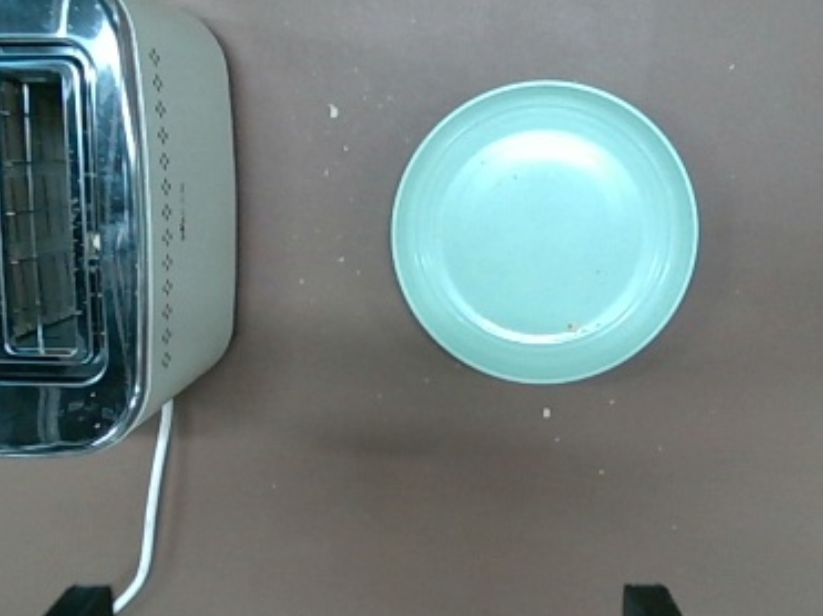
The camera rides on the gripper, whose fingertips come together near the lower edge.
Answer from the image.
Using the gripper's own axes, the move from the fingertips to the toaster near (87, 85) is 15.1 cm to the left, 13.2 cm up and 25.3 cm forward.
